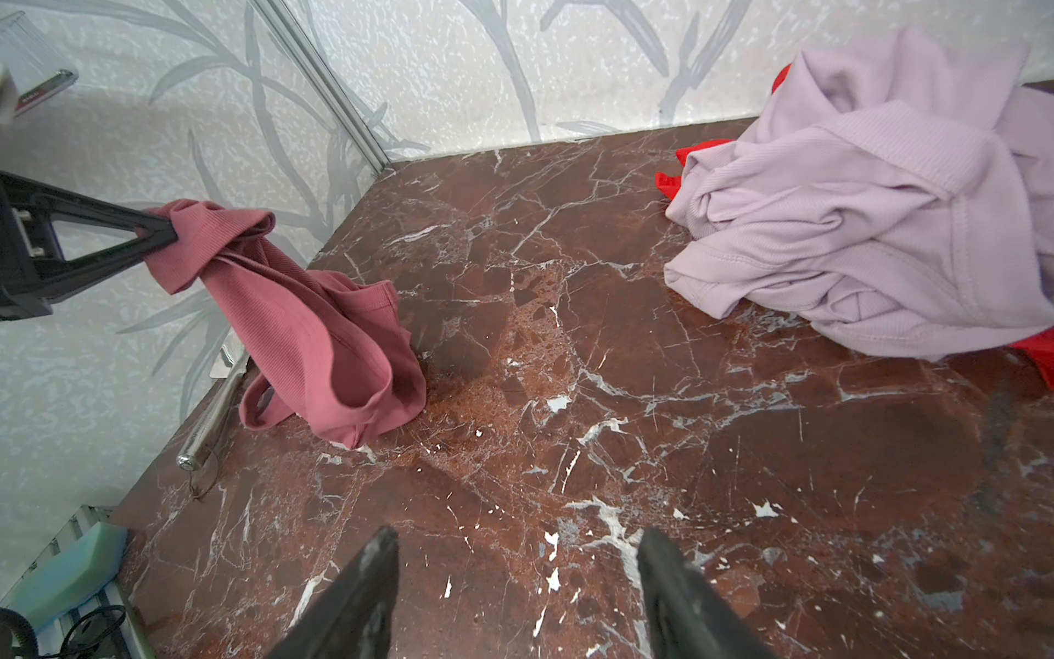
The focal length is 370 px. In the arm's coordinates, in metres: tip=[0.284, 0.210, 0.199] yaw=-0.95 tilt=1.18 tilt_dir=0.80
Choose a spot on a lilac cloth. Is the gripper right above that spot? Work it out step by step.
Lilac cloth: pixel (869, 216)
Where the gripper would land: (632, 606)
Offset right in the image ≈ 0.171 m
Offset up in the image ≈ 0.148 m
Image right, in the arm's axes = (cos(yaw), sin(yaw)) = (cos(-0.95), sin(-0.95)) = (0.582, -0.813)
Image up, in the arm's axes = (-sin(yaw), cos(yaw)) = (0.813, 0.582)
Move = offset right × image right + offset up × image up = 0.171 × (0.582, -0.813) + 0.148 × (0.813, 0.582) = (0.220, -0.053) m
Target = tip + move = (0.284, 0.210) + (0.220, -0.053) = (0.504, 0.157) m
Length of the move = √(0.220² + (-0.053)²) = 0.226 m
Lined up (within 0.02 m)? 0.226 ≥ 0.02, so no
